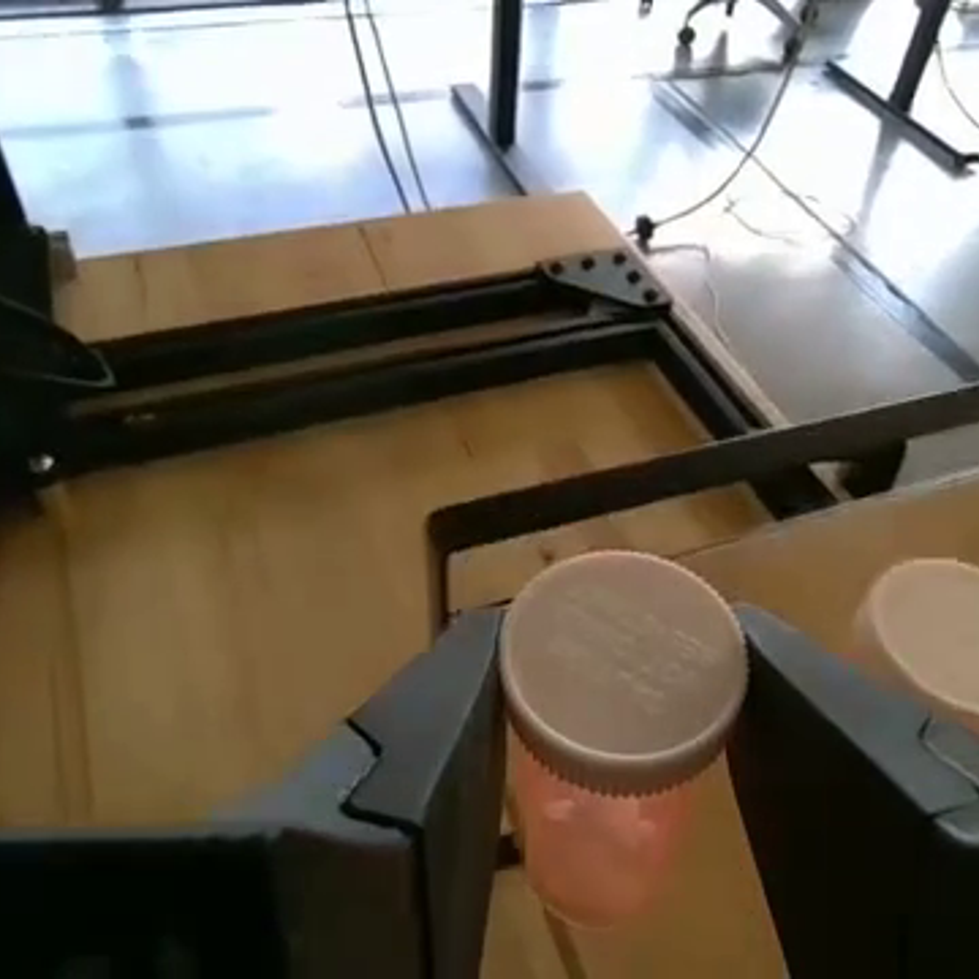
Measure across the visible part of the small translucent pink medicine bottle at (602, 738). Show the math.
True size ≈ 2.1 cm
Endpoints: (524, 747), (730, 726)
Size in pixels = √((730 − 524)² + (747 − 726)²) = 207 px
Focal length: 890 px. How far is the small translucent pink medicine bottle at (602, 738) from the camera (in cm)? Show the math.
Depth = focal length × true size / size in pixels = 890 × 2.1 / 207 = 9.0 cm
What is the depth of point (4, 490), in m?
0.38
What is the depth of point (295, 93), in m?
2.76
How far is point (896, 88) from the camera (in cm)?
286.8
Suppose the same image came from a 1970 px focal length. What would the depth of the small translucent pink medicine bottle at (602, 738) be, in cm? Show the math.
Depth = focal length × true size / size in pixels = 1970 × 2.1 / 207 = 20.0 cm
